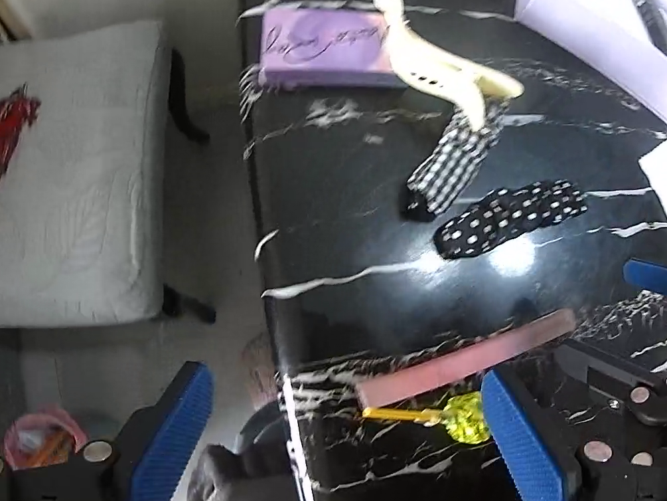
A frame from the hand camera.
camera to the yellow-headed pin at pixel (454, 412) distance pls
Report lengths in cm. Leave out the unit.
18.3
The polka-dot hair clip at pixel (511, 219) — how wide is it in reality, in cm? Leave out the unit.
3.1
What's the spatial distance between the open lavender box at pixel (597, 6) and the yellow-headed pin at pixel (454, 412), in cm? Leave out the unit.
29.2
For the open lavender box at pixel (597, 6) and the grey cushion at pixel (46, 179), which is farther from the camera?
grey cushion
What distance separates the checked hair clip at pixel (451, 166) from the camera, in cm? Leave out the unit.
20.0
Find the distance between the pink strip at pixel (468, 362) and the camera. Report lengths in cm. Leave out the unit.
19.9
